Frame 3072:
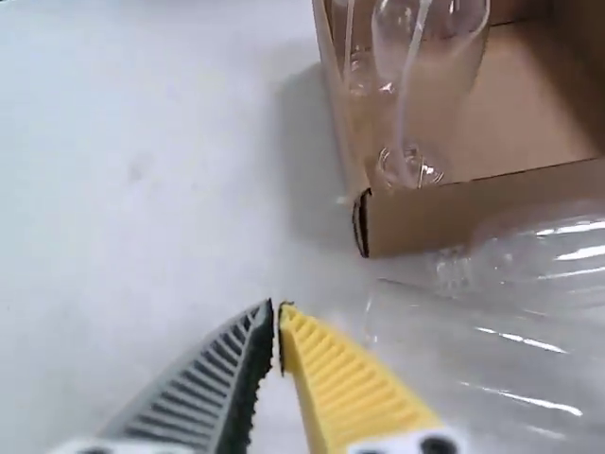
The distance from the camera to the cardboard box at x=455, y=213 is 7.3 inches.
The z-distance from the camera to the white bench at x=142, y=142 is 10.2 inches.
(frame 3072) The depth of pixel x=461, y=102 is 9.9 inches.
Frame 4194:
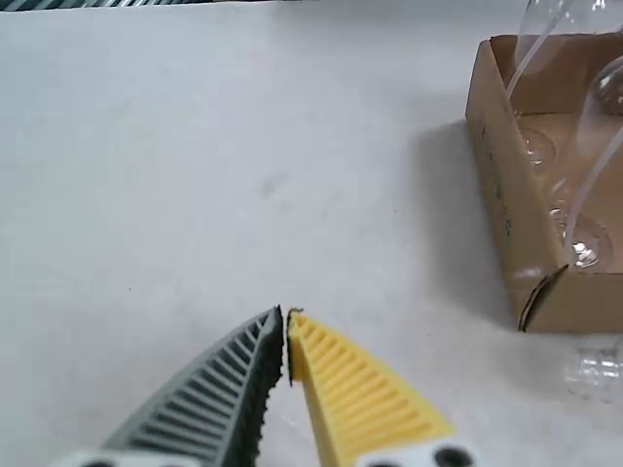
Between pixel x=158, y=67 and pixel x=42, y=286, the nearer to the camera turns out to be pixel x=42, y=286.
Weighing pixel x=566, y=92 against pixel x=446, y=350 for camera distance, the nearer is pixel x=446, y=350.
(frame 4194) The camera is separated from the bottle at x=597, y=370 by 8.8 inches.
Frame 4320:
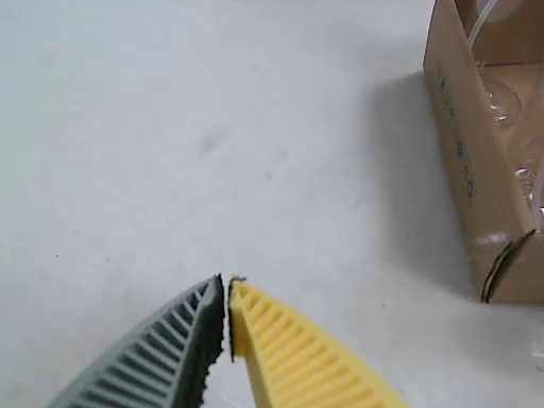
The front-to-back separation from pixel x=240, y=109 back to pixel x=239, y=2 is 3.3 inches.
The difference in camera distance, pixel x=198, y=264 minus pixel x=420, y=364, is 1.5 inches.
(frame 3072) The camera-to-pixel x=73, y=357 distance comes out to 7.6 inches.
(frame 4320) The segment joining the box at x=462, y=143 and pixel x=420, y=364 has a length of 4.8 inches.
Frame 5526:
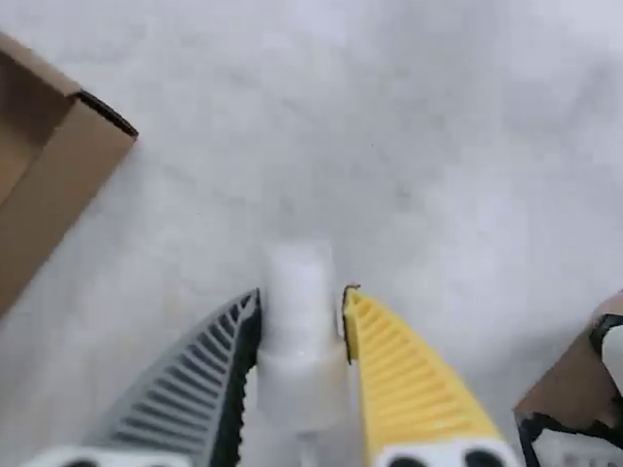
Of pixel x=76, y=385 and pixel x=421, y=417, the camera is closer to pixel x=421, y=417.
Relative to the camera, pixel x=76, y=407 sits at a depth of 8.1 inches.
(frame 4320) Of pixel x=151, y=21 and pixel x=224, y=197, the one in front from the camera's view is pixel x=224, y=197.
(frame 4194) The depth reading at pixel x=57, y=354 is 10.2 inches.
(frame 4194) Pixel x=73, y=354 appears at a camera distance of 10.2 inches.
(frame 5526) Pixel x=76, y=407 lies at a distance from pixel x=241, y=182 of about 4.8 inches.
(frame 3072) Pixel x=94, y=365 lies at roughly 7.4 inches from the camera.
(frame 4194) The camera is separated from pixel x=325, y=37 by 17.3 inches.
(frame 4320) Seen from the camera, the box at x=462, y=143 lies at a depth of 10.7 inches.
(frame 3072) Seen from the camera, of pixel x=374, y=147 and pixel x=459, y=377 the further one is pixel x=374, y=147.
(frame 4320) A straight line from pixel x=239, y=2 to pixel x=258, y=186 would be 8.4 inches long.
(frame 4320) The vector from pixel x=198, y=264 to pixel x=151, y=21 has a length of 10.1 inches.
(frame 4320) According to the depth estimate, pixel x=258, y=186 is 11.9 inches from the camera.
